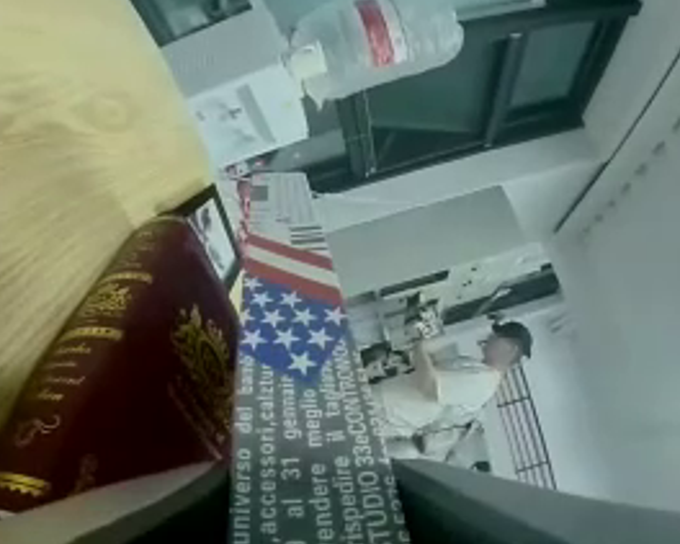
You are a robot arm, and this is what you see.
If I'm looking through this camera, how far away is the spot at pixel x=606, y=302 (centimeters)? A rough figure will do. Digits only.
309
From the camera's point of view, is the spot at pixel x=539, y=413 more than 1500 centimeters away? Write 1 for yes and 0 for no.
0
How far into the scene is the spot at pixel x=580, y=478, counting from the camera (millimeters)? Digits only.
7242
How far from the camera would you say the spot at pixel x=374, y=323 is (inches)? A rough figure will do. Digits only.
94
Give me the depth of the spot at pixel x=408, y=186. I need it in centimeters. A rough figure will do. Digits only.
231
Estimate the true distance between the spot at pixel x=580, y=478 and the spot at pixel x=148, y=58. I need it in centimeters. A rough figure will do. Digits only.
993
